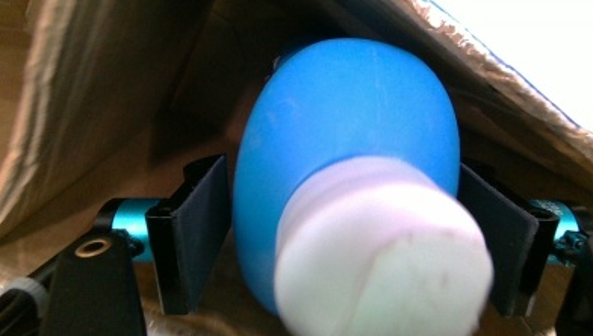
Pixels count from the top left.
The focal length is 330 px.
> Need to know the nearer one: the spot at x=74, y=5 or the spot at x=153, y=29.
That would be the spot at x=74, y=5.
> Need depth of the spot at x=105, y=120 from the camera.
Around 4 inches.
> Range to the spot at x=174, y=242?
It's about 3 inches away.
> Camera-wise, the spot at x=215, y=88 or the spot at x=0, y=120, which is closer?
The spot at x=0, y=120 is nearer.
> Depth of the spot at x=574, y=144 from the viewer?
Somewhere near 3 inches.
